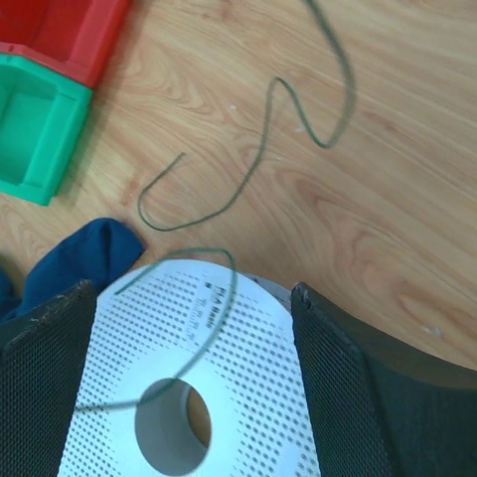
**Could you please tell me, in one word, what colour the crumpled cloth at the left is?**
Blue

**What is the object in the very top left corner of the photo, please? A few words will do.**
A red plastic bin

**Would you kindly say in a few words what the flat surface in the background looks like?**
Light brown wood grain

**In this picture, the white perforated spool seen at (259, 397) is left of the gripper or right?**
Right

